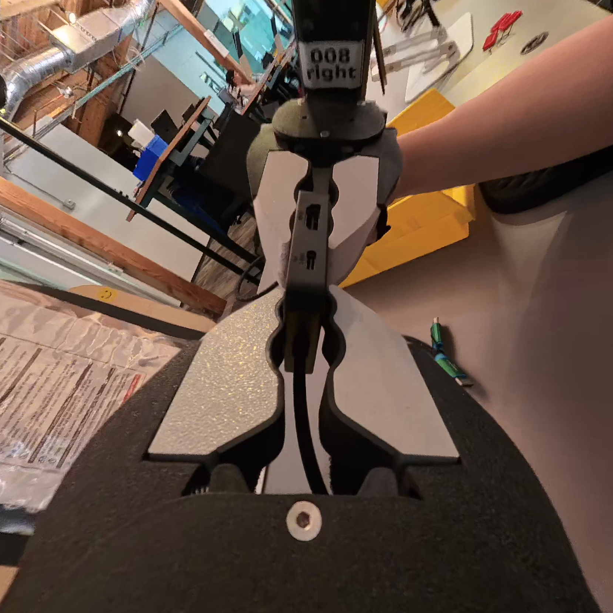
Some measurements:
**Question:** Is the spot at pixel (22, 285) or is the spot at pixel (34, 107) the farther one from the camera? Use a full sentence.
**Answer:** Between the spot at pixel (34, 107) and the spot at pixel (22, 285), the one that lies farther from the camera is the spot at pixel (34, 107).

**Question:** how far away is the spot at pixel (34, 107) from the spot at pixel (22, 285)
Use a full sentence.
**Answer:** A string stretched from the spot at pixel (22, 285) to the spot at pixel (34, 107) would measure 5727mm.

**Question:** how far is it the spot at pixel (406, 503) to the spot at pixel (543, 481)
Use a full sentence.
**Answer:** The distance separating the spot at pixel (406, 503) and the spot at pixel (543, 481) is roughly 240mm.

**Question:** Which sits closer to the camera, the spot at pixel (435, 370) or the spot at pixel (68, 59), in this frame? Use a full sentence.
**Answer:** Looking at the spot at pixel (435, 370) and the spot at pixel (68, 59), the camera sits closer to the spot at pixel (435, 370).

